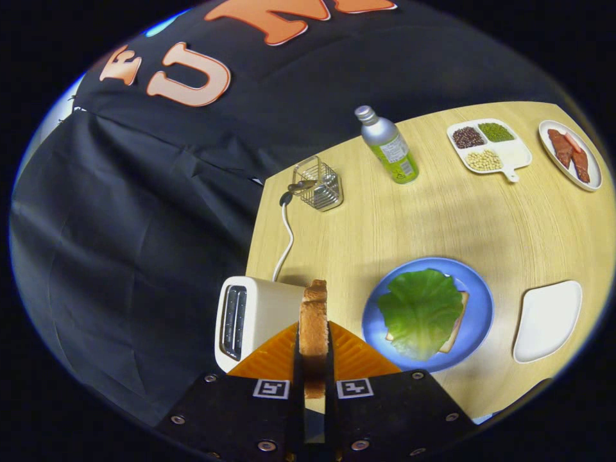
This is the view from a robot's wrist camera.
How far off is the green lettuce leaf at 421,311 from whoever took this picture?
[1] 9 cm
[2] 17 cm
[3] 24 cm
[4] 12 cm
[3] 24 cm
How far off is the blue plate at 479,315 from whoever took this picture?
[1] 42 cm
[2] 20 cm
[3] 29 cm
[2] 20 cm
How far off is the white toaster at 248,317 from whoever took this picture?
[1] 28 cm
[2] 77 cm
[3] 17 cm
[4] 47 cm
[1] 28 cm
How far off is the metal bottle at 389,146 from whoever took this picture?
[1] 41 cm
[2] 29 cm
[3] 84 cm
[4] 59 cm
[2] 29 cm
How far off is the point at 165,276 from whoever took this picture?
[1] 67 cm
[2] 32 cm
[1] 67 cm
